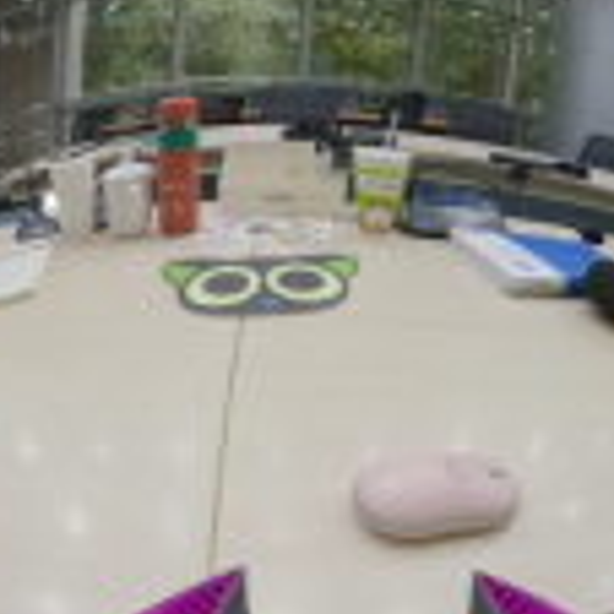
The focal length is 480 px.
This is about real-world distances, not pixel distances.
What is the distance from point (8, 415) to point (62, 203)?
45.4cm

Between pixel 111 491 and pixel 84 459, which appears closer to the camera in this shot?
pixel 111 491

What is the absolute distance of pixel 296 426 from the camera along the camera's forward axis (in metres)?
0.34

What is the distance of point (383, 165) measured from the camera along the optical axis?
0.68 metres

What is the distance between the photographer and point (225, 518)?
0.26m

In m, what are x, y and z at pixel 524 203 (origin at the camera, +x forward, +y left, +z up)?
(2.150, -1.045, 0.552)

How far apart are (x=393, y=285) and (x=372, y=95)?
16.232 ft

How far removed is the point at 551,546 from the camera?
0.24 m

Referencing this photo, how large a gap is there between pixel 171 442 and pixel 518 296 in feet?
1.51

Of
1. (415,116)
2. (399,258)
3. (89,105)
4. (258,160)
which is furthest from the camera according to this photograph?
(89,105)

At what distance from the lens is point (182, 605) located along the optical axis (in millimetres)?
113

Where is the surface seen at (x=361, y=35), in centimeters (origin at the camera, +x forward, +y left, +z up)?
(464.9, -49.6, 308.7)

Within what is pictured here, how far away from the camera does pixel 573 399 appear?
0.38m

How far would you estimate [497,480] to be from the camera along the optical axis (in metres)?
0.25

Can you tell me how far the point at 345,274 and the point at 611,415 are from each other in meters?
0.35

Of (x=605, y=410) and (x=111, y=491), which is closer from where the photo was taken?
(x=111, y=491)

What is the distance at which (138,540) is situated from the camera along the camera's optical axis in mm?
241

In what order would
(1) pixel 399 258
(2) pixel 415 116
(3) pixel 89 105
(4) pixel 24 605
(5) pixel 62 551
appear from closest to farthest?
(4) pixel 24 605 → (5) pixel 62 551 → (1) pixel 399 258 → (2) pixel 415 116 → (3) pixel 89 105

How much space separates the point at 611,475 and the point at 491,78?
5757 mm

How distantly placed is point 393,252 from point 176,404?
0.42 m

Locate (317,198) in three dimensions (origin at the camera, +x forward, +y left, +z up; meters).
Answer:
(0.817, -0.016, 0.191)

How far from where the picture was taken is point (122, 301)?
1.713ft

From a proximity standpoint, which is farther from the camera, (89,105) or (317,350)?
(89,105)
